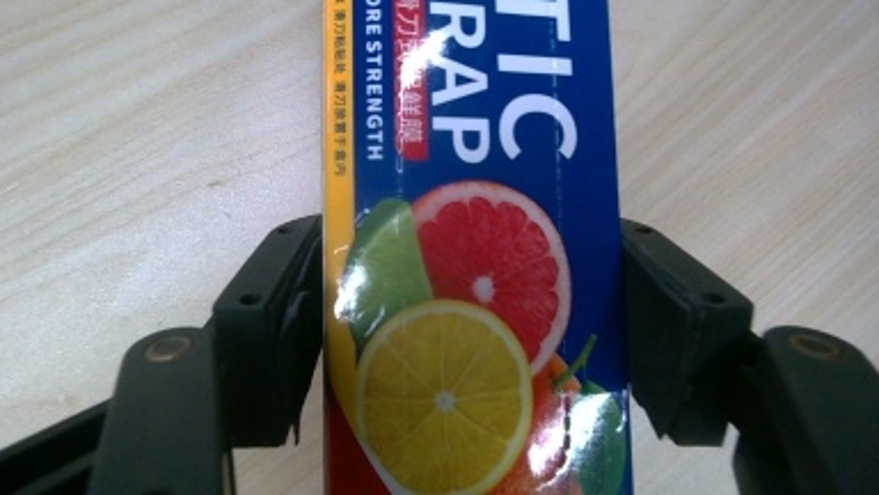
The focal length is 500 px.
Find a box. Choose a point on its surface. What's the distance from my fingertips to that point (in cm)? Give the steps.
Where the fingertips would meet: at (454, 253), depth ≈ 11.4 cm
Box: at (477, 152), depth ≈ 7.5 cm
Forward = object depth - fingertip depth = 7.5 - 11.4 = -3.9 cm
Right of the fingertips ≈ 0.0 cm
Down from the fingertips ≈ -1.8 cm
Total distance = √(forward² + right² + down²) = √((-3.9)² + 0.0² + (-1.8)²) = 4.3 cm
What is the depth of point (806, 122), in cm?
16.3
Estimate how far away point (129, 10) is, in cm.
12.6
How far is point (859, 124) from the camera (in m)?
0.17
